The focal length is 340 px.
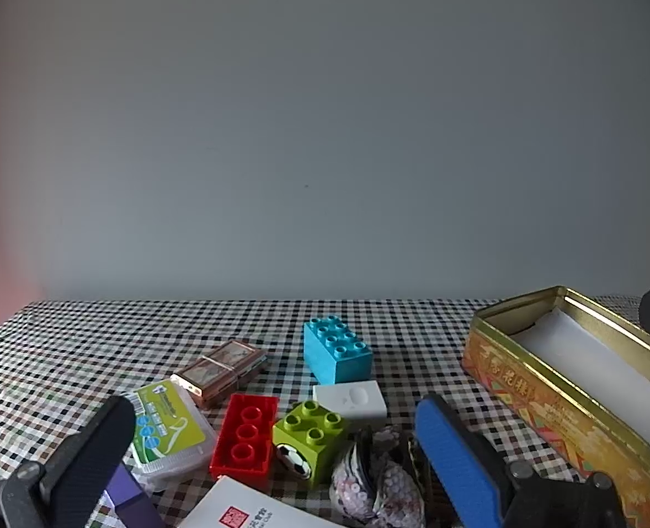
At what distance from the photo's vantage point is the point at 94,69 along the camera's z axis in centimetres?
33.6

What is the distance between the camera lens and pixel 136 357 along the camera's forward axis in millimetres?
284

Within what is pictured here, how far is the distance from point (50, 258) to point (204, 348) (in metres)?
0.35

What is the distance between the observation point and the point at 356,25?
0.34m

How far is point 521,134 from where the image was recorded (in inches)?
15.29

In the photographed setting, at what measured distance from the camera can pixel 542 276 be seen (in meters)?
0.45

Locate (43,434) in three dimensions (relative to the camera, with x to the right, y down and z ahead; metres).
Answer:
(-0.212, 0.127, 0.167)

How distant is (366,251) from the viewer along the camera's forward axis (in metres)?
0.43

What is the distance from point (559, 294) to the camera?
0.35 m

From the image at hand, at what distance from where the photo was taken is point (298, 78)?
14.32 inches

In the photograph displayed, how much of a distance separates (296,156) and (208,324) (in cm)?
22.2

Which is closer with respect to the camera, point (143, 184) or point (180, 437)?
point (180, 437)

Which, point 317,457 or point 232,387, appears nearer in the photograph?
point 317,457

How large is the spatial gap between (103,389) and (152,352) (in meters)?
0.07

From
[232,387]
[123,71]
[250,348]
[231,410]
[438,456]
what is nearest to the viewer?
[438,456]

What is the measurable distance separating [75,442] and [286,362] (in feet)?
0.79

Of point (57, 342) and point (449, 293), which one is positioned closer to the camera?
point (57, 342)

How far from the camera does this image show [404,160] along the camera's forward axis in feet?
1.31

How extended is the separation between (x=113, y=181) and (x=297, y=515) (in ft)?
1.46

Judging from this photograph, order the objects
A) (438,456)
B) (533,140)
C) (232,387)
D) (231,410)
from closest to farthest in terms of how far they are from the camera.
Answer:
1. (438,456)
2. (231,410)
3. (232,387)
4. (533,140)

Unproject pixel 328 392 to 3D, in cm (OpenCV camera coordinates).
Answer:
(0.4, 8.9, 22.5)

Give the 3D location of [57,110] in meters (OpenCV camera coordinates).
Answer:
(-0.377, -0.245, 0.346)

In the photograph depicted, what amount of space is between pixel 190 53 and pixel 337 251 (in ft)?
1.05
